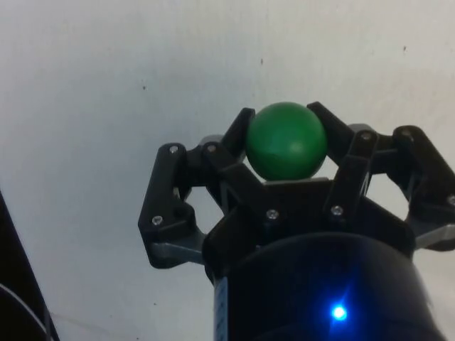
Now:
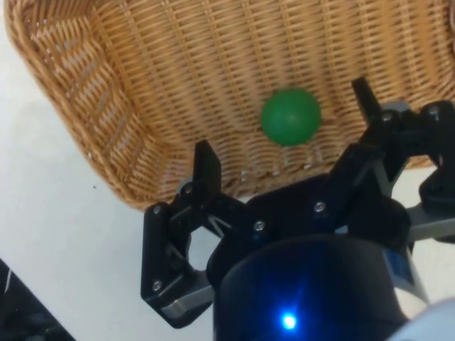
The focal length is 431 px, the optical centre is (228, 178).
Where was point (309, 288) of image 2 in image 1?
on the gripper
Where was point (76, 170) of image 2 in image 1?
out of view
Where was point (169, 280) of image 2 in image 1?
moved
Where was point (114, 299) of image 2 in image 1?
[42, 49]
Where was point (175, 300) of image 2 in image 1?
moved
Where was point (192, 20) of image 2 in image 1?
out of view
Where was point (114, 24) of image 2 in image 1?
out of view
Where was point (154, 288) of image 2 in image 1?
moved
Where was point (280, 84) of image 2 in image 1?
out of view
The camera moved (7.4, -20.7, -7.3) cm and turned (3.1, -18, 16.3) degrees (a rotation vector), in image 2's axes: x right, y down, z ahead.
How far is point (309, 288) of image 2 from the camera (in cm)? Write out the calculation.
Same point in image 1: it moves with the camera, so can't triangulate
Depth by eye ≈ 10.9 cm
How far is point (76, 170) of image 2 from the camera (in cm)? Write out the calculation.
Same point in image 1: out of view, so can't triangulate
Depth by eye ≈ 41.3 cm
